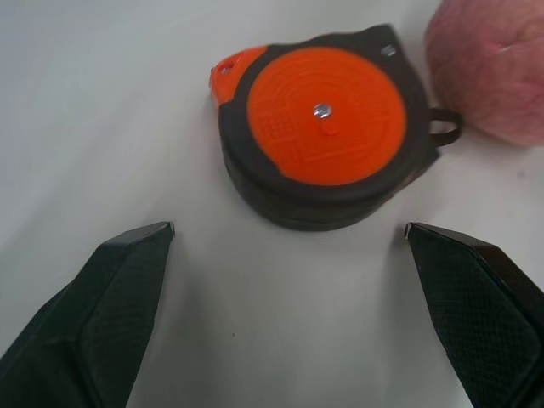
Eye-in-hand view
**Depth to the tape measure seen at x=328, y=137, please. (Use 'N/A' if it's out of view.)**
8.3 cm

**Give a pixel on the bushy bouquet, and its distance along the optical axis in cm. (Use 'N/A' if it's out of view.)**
N/A

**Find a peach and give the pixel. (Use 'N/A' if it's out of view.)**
x=498, y=69

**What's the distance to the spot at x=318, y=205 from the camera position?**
8.0 cm

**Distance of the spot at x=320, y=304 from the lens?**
9.8 cm

